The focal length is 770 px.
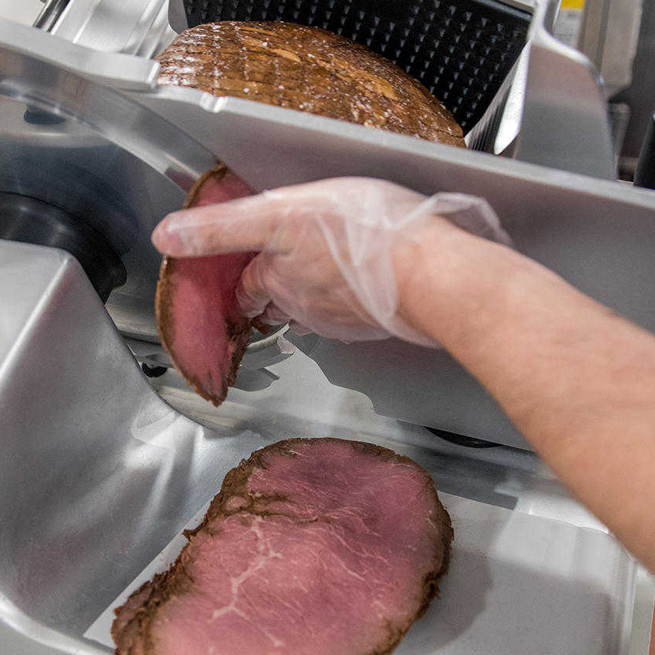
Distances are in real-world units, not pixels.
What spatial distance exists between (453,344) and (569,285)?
10 cm

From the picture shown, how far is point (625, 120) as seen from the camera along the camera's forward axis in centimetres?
408

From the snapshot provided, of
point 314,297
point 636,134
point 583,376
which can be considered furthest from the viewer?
point 636,134

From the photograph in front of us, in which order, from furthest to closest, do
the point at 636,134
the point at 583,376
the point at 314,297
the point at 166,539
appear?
the point at 636,134 → the point at 166,539 → the point at 314,297 → the point at 583,376

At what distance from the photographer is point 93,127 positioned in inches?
26.4

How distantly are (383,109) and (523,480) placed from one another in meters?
0.50

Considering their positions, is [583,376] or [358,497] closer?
[583,376]

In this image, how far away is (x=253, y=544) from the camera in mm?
742

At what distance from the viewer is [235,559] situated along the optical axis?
725 mm

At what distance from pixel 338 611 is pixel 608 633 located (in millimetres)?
283

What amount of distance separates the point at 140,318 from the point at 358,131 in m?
0.57

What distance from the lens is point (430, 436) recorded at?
3.45 feet

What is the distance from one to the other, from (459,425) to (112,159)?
0.53 m

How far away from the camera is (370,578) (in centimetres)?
72

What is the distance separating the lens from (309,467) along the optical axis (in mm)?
866

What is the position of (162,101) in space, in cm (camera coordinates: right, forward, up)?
(-13, 62, 18)

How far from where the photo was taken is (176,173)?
690mm

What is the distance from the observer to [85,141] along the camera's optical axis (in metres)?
0.70

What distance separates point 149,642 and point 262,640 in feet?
0.31

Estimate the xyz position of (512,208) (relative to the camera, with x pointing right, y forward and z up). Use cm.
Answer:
(15, 63, 10)

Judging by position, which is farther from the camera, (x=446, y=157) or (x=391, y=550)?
(x=391, y=550)

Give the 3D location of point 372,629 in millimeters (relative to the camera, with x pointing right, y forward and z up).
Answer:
(39, 675, -263)

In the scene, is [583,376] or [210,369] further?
[210,369]
